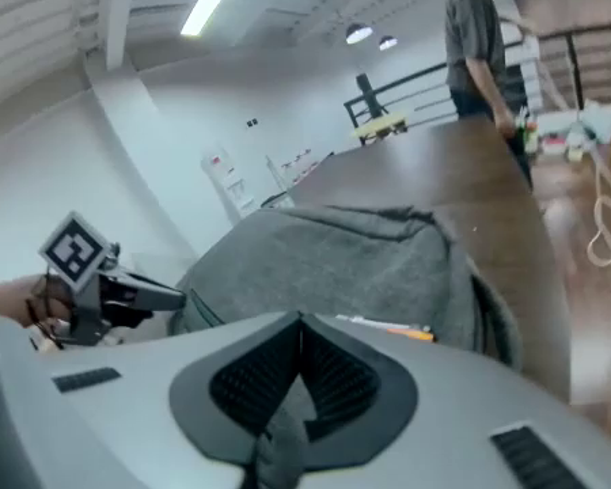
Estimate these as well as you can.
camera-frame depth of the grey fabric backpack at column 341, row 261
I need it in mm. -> 223 mm
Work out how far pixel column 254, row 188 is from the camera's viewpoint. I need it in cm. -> 292.1 cm
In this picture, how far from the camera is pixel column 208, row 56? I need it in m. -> 2.151 m
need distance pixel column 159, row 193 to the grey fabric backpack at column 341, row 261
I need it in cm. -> 240.7 cm
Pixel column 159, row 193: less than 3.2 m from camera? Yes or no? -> Yes
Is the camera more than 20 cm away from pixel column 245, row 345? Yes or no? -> No
